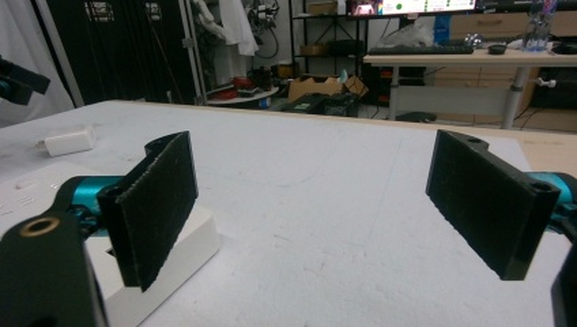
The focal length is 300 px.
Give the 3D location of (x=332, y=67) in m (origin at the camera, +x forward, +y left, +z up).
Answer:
(3.199, -0.482, 1.033)

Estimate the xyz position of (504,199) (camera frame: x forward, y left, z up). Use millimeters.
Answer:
(74, -54, -9)

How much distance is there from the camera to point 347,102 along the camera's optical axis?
180.8 centimetres

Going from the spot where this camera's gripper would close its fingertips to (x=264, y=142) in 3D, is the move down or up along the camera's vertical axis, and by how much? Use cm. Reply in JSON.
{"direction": "up", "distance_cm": 3.3}

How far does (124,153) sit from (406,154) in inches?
13.89

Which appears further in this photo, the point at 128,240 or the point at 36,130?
the point at 36,130

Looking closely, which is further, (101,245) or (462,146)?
(101,245)

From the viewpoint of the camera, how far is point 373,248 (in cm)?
20.3

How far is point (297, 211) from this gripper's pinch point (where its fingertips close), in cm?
13.8

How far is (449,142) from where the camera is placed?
0.10 meters

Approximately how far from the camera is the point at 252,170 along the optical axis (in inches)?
12.56

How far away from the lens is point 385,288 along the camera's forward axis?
0.568ft

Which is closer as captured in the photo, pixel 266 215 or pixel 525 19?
pixel 266 215

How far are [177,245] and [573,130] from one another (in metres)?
2.64

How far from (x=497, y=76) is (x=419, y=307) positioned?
7.616 feet

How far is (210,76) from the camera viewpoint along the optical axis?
3.00 m

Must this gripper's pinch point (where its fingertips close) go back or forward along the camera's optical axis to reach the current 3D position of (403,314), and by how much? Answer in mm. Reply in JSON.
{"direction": "forward", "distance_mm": 45}

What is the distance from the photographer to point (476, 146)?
90 millimetres

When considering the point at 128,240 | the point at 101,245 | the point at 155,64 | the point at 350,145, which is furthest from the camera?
the point at 155,64

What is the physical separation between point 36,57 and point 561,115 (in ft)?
9.95

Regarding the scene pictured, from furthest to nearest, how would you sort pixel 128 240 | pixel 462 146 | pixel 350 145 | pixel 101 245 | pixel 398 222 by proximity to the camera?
pixel 350 145, pixel 398 222, pixel 101 245, pixel 462 146, pixel 128 240

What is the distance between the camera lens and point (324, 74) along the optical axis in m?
3.30

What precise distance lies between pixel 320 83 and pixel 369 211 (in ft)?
8.00

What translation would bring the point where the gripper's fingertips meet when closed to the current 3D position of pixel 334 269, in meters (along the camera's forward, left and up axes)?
(0.076, -0.020, -0.061)

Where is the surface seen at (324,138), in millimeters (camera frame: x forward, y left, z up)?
(388, -48, 32)

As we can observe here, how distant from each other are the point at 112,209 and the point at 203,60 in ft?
9.99

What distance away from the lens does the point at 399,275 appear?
0.592ft
